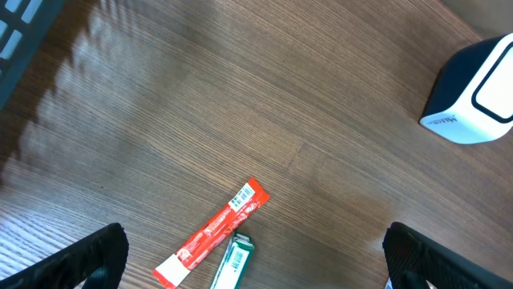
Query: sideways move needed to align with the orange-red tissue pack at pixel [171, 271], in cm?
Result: 10 cm to the left
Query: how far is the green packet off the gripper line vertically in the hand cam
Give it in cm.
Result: 15 cm down
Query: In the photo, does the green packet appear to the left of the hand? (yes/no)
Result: yes
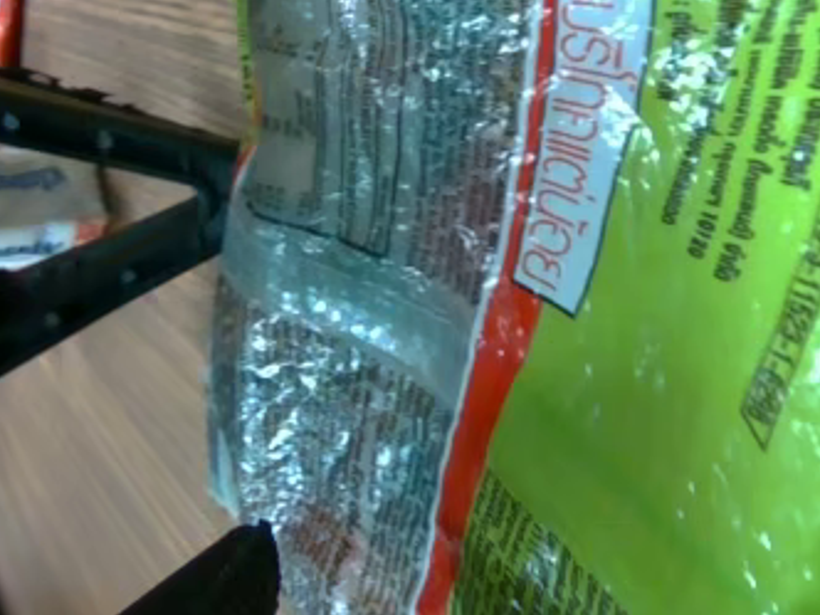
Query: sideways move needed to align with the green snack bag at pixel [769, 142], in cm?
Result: 2 cm to the right
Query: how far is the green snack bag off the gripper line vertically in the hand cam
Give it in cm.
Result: 5 cm up
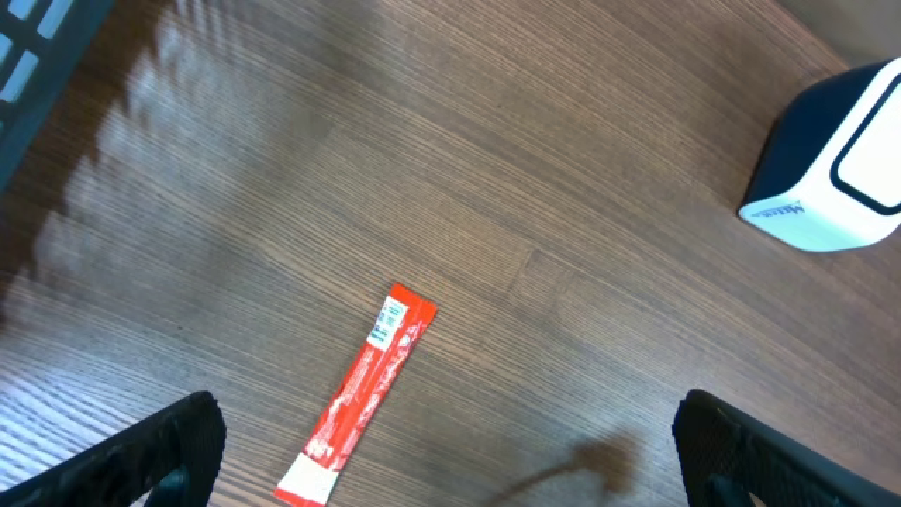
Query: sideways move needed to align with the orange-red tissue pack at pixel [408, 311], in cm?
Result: 3 cm to the left
